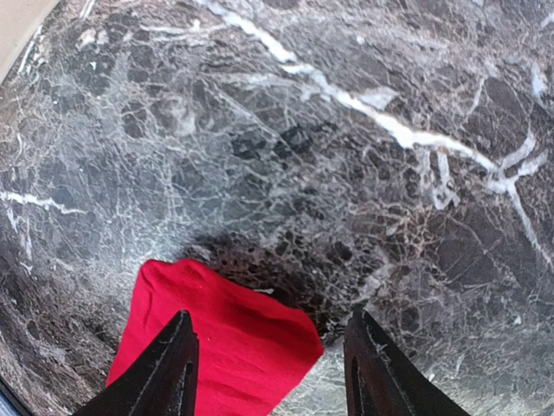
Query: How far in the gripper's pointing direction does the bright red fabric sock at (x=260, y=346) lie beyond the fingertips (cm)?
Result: Around 0.7 centimeters to go.
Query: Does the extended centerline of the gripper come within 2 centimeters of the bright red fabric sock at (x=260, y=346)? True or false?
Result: False.
